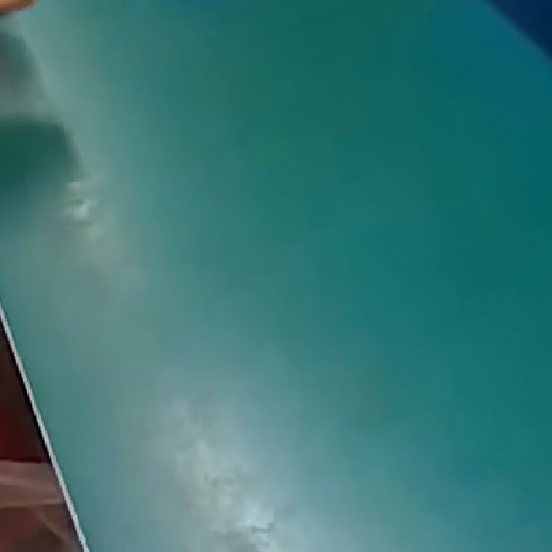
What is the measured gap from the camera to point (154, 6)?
0.73 meters

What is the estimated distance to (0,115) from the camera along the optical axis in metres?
0.62

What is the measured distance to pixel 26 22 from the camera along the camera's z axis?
0.81 meters

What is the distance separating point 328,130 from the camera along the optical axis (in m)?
0.77

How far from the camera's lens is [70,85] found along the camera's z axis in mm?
779

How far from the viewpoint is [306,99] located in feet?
2.46

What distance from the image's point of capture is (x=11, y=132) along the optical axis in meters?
0.61

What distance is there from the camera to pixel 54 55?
802mm
